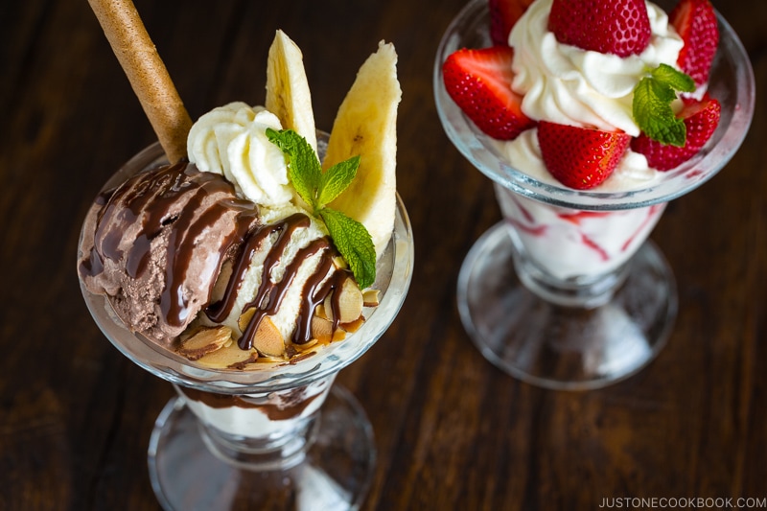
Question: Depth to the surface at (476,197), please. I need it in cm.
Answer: roughly 57.3 cm

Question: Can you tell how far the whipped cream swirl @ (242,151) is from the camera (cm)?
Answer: roughly 40.6 cm

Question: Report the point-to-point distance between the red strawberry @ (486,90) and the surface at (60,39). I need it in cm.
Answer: roughly 20.6 cm

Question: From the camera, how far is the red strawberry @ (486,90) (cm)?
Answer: roughly 46.5 cm

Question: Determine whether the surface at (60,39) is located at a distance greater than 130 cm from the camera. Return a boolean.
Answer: false

